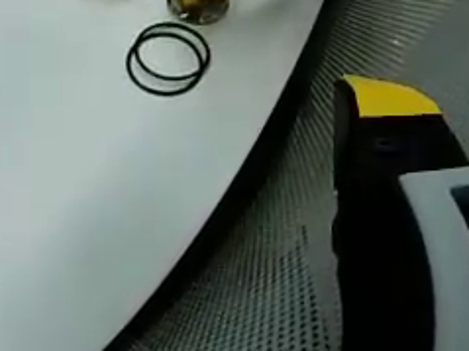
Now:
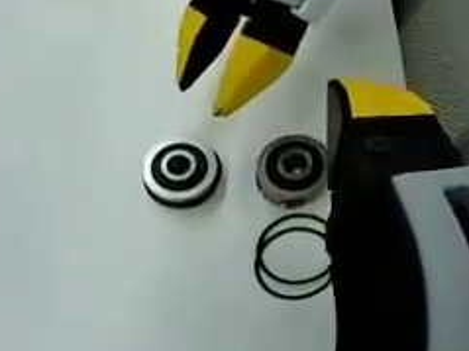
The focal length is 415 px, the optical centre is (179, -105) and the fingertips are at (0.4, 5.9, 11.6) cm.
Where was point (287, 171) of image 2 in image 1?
[201, 9]
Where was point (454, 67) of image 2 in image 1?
[391, 0]
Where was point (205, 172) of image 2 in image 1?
out of view
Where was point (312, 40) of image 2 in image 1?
out of view
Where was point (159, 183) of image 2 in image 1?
out of view
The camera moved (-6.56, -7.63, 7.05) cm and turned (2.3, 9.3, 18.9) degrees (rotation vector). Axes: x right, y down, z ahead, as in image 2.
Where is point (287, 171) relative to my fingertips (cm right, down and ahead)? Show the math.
Match in image 1: (201, 9)
Lens distortion: too large to triangulate
Estimated depth ≈ 17.9 cm
Right of the camera ≈ 5.7 cm
Down from the camera ≈ 14.6 cm
From the fingertips = (right, down, depth) − fingertips = (5.7, 14.6, 17.9) − (0.4, 5.9, 11.6) = (5.3, 8.7, 6.3) cm
If I closed now, would that point be between the fingertips? no
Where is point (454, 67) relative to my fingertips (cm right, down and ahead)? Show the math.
Match in image 1: (391, 0)
Lens distortion: too large to triangulate
Estimated depth ≈ 21.6 cm
Right of the camera ≈ 18.5 cm
Down from the camera ≈ 11.6 cm
From the fingertips = (right, down, depth) − fingertips = (18.5, 11.6, 21.6) − (0.4, 5.9, 11.6) = (18.1, 5.7, 10.0) cm
If I closed now, would that point be between the fingertips? no
